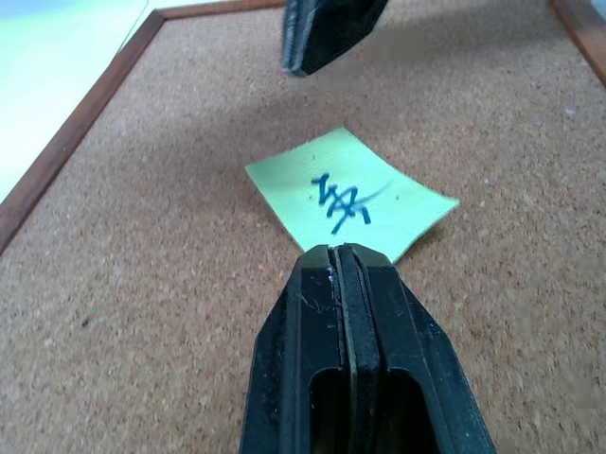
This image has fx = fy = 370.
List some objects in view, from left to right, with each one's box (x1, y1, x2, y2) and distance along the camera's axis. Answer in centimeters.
- green sticky note: [246, 129, 459, 262]; 15.5 cm
- framed cork board: [549, 0, 606, 85]; 20.3 cm

